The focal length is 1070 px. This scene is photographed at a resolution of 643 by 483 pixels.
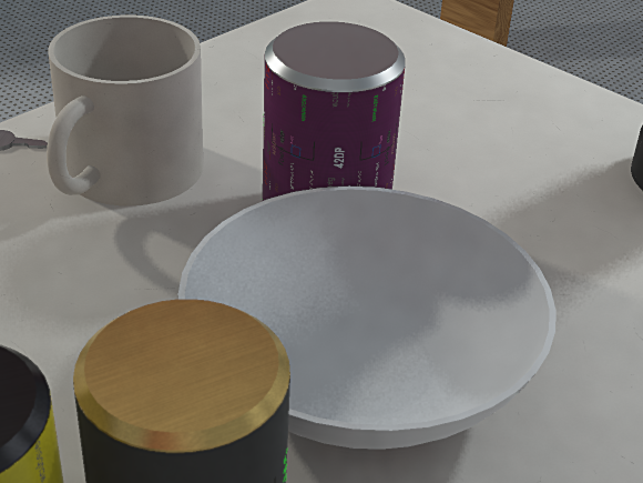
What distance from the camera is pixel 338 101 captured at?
21.14 inches

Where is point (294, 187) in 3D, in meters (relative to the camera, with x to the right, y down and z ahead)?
(-0.015, -0.029, 0.574)

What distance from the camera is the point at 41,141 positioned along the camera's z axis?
0.68m

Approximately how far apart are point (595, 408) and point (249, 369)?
0.22 m

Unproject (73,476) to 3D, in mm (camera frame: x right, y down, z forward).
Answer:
(-107, 102, 465)

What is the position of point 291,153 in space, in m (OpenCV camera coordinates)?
(-0.016, -0.046, 0.563)

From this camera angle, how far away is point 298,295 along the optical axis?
0.56 m

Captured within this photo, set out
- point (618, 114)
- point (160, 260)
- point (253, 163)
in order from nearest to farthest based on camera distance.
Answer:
point (160, 260) → point (253, 163) → point (618, 114)

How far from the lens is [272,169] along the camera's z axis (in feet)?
1.91

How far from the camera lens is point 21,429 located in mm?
323

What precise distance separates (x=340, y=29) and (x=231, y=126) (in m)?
0.15

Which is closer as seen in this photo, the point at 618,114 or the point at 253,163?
the point at 253,163

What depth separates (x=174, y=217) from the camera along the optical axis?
2.040 feet

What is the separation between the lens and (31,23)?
249.9 cm

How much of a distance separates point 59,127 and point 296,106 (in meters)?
0.13

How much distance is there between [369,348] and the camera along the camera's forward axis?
534 mm

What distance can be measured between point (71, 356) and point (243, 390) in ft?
0.63

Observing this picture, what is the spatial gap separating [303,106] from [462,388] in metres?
0.16

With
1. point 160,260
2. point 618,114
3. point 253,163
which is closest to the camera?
point 160,260

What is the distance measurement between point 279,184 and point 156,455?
0.26 metres

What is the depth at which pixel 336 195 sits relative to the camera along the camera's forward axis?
0.56 m
